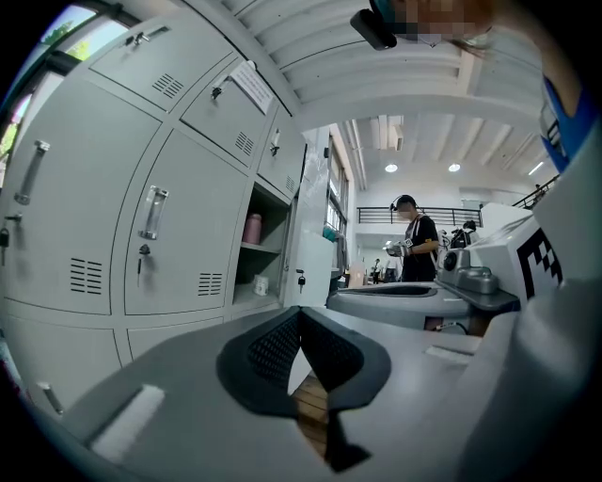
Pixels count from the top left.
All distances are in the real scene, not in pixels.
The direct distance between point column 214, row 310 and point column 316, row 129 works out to 270.6 centimeters.
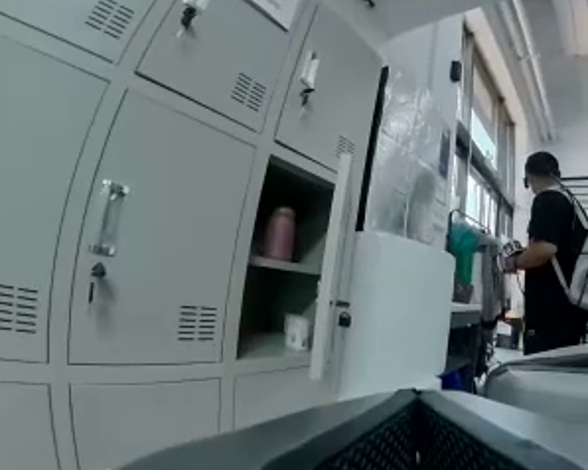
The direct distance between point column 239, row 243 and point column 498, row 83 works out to 540.2 centimeters.
